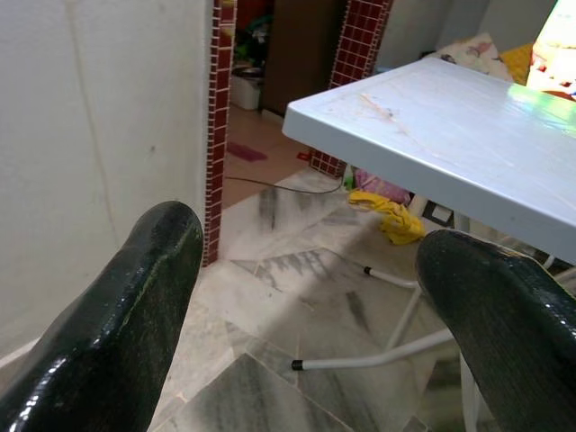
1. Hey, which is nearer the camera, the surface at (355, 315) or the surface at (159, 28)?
the surface at (159, 28)
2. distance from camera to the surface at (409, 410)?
96 centimeters
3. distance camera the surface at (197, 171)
105 centimeters
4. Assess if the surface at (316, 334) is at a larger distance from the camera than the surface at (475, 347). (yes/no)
yes
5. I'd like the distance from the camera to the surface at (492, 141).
57 centimeters
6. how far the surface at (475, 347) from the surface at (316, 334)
108 centimeters
